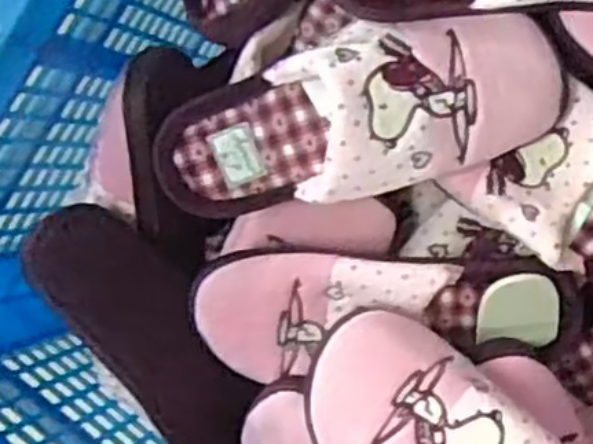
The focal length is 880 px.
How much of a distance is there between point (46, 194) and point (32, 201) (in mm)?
12

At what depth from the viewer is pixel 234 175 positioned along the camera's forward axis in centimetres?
54.3

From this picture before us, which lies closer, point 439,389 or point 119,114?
point 439,389

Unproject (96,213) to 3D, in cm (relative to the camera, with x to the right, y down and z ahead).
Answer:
(-12.8, -0.5, 58.6)

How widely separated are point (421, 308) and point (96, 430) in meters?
0.223

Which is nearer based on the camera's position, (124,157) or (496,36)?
(496,36)

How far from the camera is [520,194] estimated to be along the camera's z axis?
532 mm

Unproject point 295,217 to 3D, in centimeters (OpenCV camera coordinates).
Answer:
(0.0, -0.3, 58.8)

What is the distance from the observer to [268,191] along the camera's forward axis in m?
0.548

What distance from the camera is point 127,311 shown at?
59.6 centimetres

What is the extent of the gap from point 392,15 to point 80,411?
323 millimetres

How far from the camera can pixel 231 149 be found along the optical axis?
541 millimetres

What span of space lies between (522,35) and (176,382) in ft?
1.092

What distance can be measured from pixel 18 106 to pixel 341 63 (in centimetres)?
18.9

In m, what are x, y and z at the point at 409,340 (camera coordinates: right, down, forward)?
(0.067, 0.069, 0.511)

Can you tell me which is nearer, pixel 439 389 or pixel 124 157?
pixel 439 389

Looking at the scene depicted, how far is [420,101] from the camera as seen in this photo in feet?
1.593

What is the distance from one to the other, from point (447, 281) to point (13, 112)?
0.272 meters

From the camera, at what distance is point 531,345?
21.78 inches

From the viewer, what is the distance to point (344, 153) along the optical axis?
1.612ft

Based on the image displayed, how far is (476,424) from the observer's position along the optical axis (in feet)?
1.568
